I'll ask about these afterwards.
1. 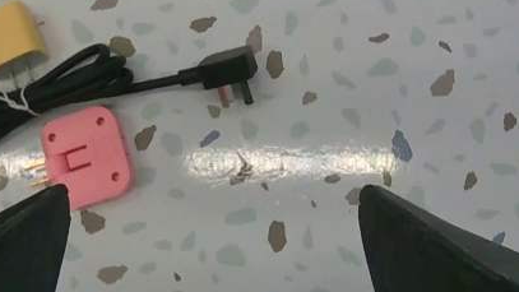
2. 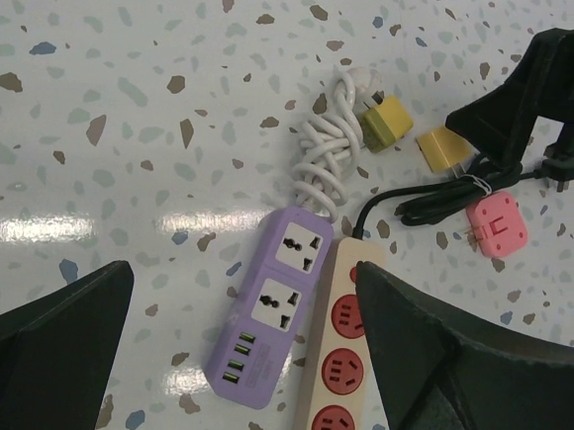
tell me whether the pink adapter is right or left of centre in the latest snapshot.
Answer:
Right.
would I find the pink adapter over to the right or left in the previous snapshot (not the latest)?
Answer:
Left.
